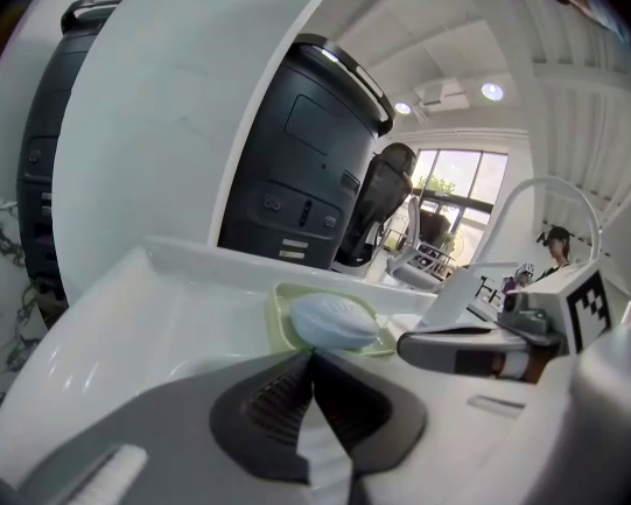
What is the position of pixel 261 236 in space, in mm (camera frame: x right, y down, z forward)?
(-153, -48, 490)

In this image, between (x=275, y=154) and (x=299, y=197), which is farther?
(x=299, y=197)

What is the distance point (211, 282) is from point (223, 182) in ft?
0.35

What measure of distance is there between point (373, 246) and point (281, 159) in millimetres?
947

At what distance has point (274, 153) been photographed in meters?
0.42

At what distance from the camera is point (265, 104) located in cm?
35.8

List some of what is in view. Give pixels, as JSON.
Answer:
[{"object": "soap dish", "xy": [281, 310]}]

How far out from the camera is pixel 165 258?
0.12 meters

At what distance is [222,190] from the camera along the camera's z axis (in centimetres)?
18.1

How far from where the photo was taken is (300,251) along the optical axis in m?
0.59

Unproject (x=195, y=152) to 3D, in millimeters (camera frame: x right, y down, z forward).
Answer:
(-109, -95, 132)

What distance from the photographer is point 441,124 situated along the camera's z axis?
4087 mm

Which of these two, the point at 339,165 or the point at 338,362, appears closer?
the point at 338,362

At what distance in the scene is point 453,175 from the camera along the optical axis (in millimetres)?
4536

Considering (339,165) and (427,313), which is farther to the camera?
(339,165)

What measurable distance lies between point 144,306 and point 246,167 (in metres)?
0.41

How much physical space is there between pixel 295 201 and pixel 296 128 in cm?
20.0

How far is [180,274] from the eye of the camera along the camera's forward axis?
0.13m
